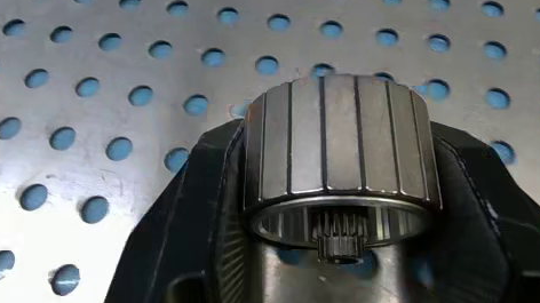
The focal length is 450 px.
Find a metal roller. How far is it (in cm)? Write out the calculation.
Pixel: (342, 177)
Endpoints: (246, 169), (435, 169)
Size in the image = 435 - 246 = 189 px
True size ≈ 3.3 cm
Depth = focal length · true size / size in the image = 450 · 3.3 / 189 = 7.9 cm
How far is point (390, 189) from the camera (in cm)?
7.1
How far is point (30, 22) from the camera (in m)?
0.13
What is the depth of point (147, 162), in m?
0.11
